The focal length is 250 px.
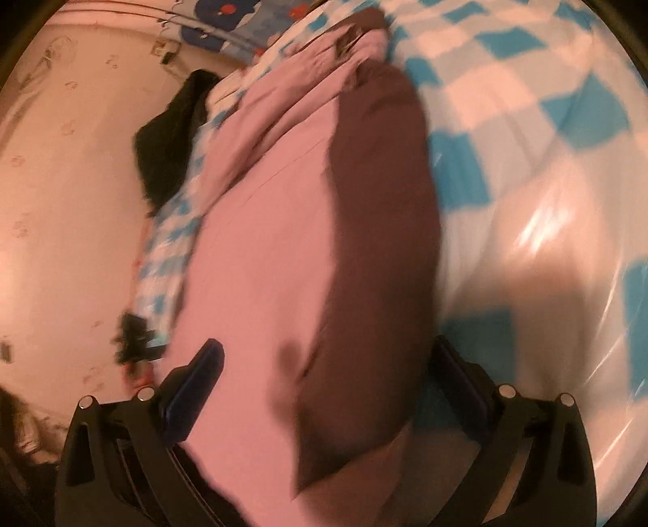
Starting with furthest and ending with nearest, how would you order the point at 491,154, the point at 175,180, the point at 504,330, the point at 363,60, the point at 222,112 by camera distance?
the point at 175,180 > the point at 222,112 > the point at 363,60 > the point at 491,154 > the point at 504,330

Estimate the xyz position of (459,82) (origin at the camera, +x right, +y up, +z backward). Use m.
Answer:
(0.102, 0.141, -0.127)

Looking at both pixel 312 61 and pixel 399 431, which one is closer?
pixel 399 431

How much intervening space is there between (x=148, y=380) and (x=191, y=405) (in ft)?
1.85

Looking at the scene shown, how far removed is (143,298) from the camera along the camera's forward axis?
2.086 feet

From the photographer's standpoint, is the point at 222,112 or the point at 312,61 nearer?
the point at 312,61

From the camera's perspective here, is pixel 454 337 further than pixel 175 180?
No

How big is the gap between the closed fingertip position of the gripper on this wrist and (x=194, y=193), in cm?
75.1

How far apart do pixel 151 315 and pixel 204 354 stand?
70.1 cm

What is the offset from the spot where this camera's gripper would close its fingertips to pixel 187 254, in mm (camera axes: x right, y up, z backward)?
(-400, 77, -512)

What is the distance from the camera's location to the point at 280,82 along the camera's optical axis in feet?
0.77

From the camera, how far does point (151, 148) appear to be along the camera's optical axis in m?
0.73

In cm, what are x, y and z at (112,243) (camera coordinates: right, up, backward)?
(-85.8, 10.2, -72.7)

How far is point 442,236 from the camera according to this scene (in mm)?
117

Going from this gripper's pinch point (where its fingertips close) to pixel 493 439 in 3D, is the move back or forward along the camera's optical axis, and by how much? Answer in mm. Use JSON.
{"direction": "back", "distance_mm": 86}

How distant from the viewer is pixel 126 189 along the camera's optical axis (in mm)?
773

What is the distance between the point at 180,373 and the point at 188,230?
0.70m

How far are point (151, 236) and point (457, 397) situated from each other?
1003mm

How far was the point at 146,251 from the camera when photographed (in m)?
0.76

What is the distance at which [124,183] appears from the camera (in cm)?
76.4

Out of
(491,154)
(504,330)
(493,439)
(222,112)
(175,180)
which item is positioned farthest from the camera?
(175,180)

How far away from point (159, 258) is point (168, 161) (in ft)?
1.34

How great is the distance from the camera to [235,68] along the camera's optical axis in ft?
2.28

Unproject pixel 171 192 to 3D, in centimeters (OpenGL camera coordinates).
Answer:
(-59.2, 29.2, -79.2)

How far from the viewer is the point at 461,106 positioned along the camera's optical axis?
0.12 m

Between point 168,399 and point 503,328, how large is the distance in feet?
0.43

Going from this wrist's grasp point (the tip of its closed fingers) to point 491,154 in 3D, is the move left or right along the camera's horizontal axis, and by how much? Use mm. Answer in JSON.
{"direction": "right", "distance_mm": 91}
